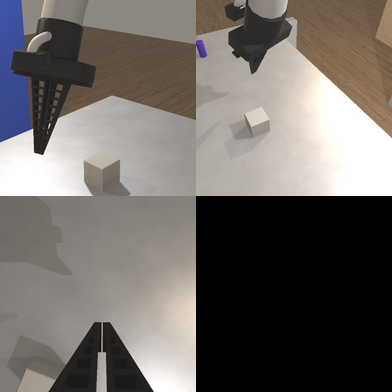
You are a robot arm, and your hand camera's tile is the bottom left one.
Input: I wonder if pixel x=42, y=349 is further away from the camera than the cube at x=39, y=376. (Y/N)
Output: Y.
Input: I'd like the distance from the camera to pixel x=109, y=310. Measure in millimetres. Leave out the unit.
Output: 230
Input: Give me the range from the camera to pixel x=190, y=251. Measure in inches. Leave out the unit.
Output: 9.5
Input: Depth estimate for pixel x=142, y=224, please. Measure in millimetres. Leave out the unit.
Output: 245
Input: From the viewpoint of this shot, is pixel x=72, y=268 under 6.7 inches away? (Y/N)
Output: N.
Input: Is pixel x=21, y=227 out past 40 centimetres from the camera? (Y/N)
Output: N.
